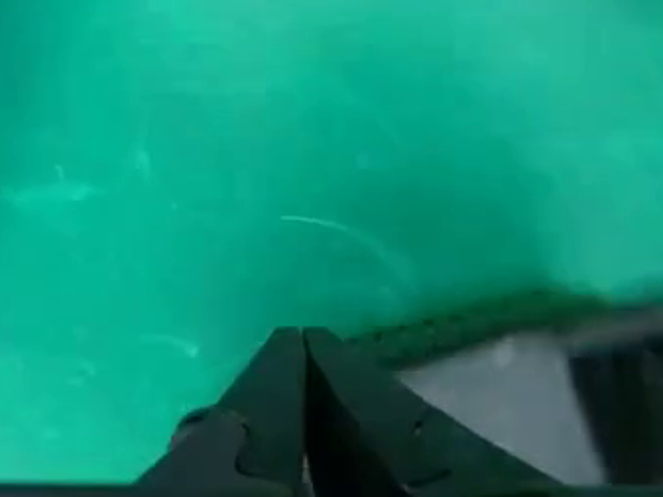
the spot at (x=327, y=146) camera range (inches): 7.1
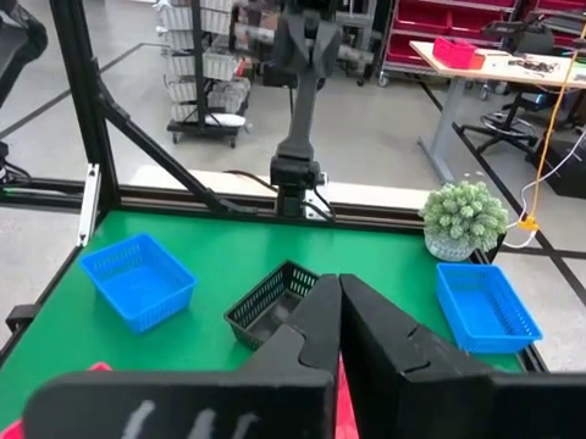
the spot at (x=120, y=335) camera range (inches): 22.0
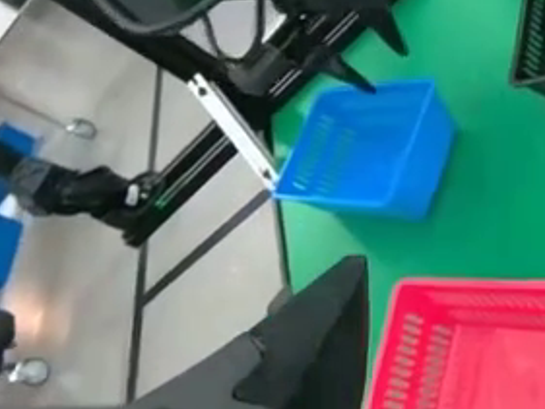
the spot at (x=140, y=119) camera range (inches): 151.1
